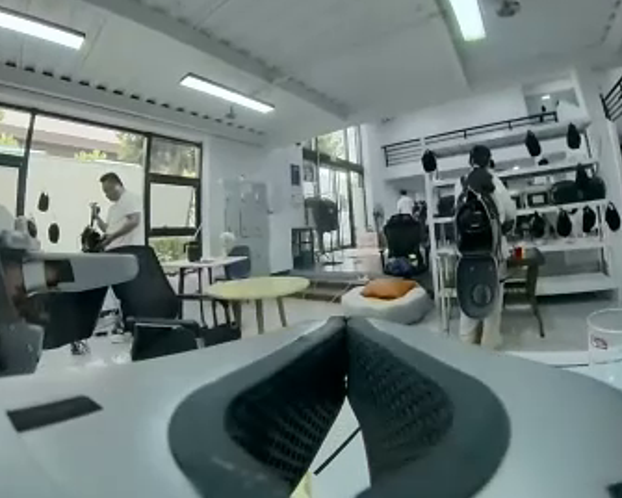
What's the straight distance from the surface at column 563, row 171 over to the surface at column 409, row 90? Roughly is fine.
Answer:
~230 cm
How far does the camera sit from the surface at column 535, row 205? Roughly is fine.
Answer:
~234 cm
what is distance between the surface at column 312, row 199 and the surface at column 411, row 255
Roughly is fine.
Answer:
~237 cm
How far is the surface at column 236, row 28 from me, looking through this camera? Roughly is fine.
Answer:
~209 cm
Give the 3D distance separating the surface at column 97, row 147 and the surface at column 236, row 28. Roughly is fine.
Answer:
~274 cm
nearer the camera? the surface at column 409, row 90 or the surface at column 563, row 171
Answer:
the surface at column 563, row 171
